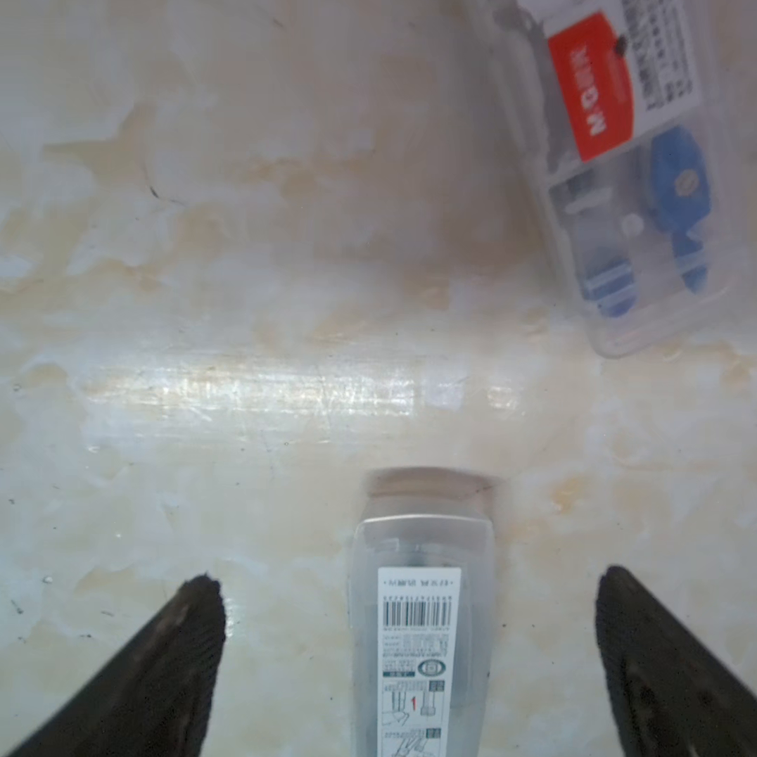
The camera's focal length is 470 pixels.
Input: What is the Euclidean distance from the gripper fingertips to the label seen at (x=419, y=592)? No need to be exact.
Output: 5 cm
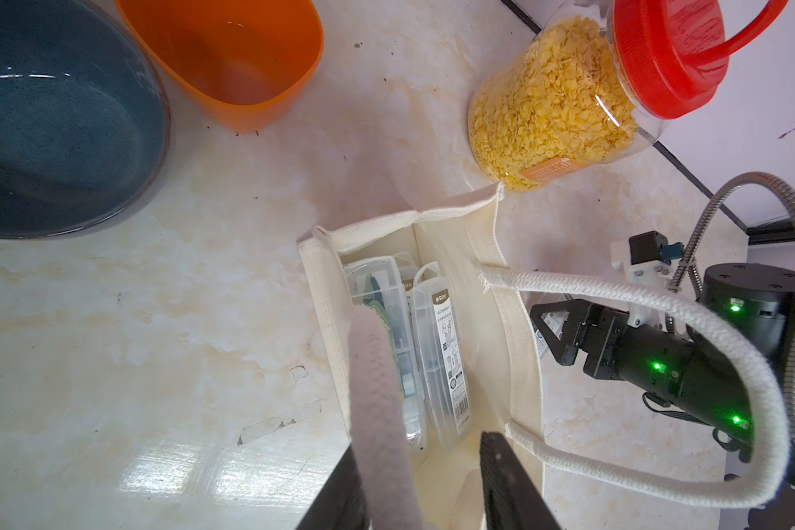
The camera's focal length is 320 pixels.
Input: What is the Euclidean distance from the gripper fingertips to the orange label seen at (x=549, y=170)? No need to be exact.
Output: 31 cm
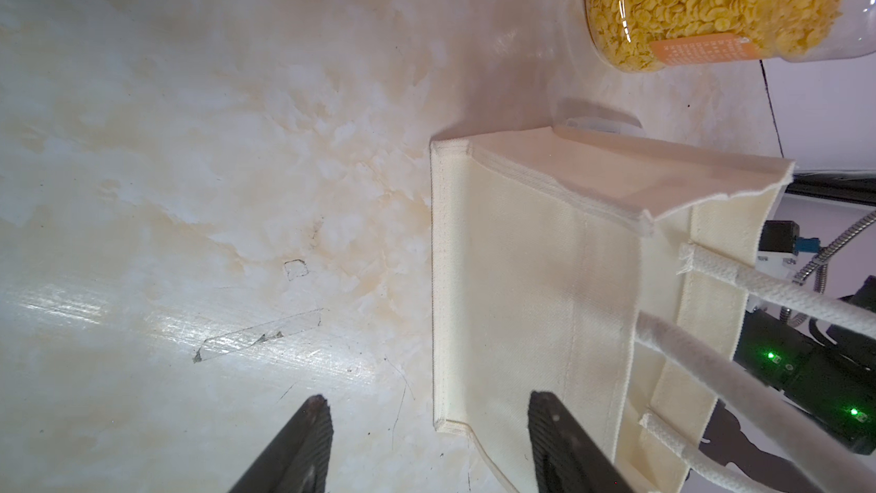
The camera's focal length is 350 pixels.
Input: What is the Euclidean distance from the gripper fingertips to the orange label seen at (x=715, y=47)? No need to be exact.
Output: 30 cm
